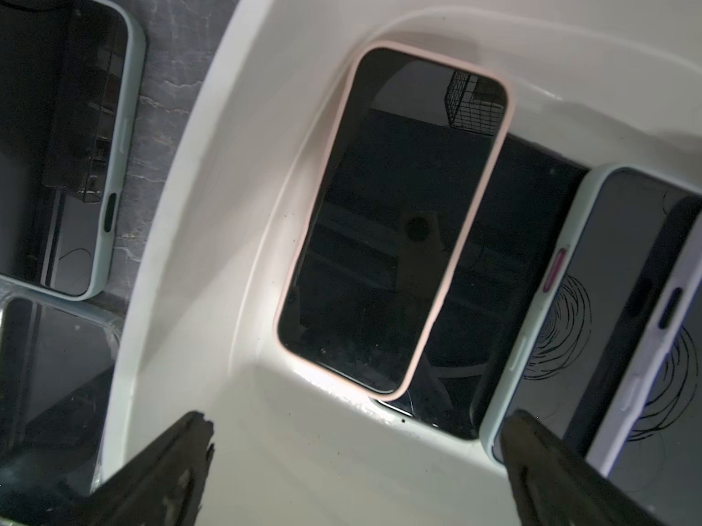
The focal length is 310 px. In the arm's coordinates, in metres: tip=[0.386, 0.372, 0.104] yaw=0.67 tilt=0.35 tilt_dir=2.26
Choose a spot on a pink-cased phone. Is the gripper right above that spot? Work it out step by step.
Pink-cased phone: pixel (394, 217)
Spot straight below the gripper: (359, 347)
Gap right in the image ~ 0.016 m
Gap up in the image ~ 0.060 m
Image right, in the arm's axes = (cos(yaw), sin(yaw)) = (cos(0.67), sin(0.67)) = (0.784, 0.621)
Image up, in the arm's axes = (-sin(yaw), cos(yaw)) = (-0.621, 0.784)
Move = gap right * image right + gap up * image up = 0.016 * (0.784, 0.621) + 0.060 * (-0.621, 0.784) = (-0.025, 0.057) m
Goal = tip + move = (0.386, 0.372) + (-0.025, 0.057) = (0.361, 0.429) m
Distance to move = sqrt((-0.025)**2 + 0.057**2) = 0.062 m
Lined up (within 0.02 m)? 0.062 >= 0.02, so no
